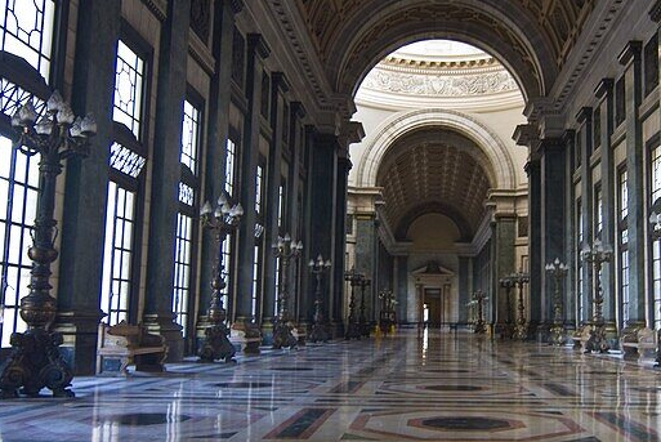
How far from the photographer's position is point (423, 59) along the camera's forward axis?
45936 millimetres

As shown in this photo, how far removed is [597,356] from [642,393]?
10.1 m

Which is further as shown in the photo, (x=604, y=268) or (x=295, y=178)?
(x=295, y=178)

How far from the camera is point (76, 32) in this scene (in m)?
11.0

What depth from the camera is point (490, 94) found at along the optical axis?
148 ft

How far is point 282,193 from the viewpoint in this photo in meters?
25.8

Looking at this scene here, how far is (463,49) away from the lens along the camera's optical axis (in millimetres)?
46359

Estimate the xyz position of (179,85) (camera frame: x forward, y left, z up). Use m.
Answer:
(14.50, 2.67, 2.48)

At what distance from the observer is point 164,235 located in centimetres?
1384

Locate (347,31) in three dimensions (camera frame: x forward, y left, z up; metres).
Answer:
(29.41, -0.74, 7.28)

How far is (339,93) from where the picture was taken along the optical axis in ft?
101

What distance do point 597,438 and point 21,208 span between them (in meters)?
7.90

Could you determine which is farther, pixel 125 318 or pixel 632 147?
pixel 632 147

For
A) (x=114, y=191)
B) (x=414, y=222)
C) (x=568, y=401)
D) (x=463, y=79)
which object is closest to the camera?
(x=568, y=401)

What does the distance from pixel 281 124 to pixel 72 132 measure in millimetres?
16529

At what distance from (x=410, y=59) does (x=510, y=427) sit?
42.0 metres

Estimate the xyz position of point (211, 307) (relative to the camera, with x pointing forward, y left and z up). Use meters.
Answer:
(16.36, 2.36, -1.78)

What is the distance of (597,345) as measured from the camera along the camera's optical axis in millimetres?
19006

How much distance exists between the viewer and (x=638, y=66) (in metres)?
19.6

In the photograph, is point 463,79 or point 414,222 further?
point 414,222

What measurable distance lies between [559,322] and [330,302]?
9159mm

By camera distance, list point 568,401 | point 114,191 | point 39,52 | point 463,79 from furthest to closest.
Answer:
1. point 463,79
2. point 114,191
3. point 39,52
4. point 568,401

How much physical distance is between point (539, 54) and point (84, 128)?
23.1 metres
